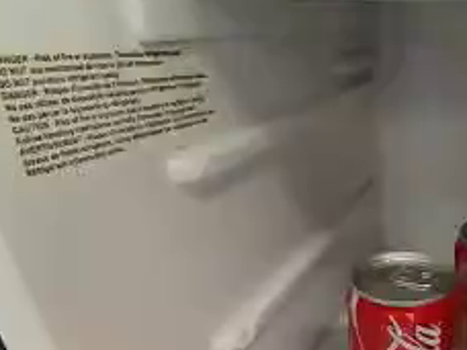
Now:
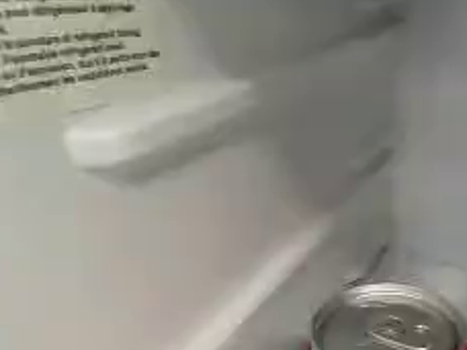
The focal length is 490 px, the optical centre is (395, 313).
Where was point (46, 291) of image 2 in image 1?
[156, 262]
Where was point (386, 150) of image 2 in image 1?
[371, 180]
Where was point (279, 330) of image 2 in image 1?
[298, 319]
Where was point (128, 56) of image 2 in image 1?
[197, 113]
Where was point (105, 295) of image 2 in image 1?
[187, 270]
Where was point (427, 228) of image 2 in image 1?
[412, 243]
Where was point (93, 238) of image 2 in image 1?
[180, 230]
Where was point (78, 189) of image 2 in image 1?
[173, 197]
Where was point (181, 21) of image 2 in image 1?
[226, 89]
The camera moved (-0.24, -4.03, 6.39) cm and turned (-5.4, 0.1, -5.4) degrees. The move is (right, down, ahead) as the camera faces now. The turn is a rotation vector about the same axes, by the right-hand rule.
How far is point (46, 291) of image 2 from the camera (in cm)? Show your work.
In image 1: (156, 262)
Lens distortion: small
Without the rotation = (156, 262) rotated by (5.4, -0.1, 5.4) degrees = (159, 192)
Disparity in x = 159 − 46 = 113 px
Pixels from centre = 159 − 395 = -236 px
Depth = (focal length × move right − pixels from centre × move ahead) ÷ disparity = (490 × (-0.24) − (-236) × 6.39) ÷ 113 = (-117.6 − (-1508.04)) ÷ 113 = 1390.44 ÷ 113 = 12.3 cm
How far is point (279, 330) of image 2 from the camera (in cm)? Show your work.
In image 1: (298, 319)
Lens distortion: small
Without the rotation = (298, 319) rotated by (5.4, -0.1, 5.4) degrees = (299, 264)
Disparity in y = 264 − 330 = -66 px
Pixels from centre = 264 − 313 = -49 px
Depth = (focal length × move down − pixels from centre × move ahead) ÷ disparity = (490 × (-4.03) − (-49) × 6.39) ÷ (-66) = (-1974.7 − (-313.11)) ÷ (-66) = -1661.59 ÷ (-66) = 25.2 cm
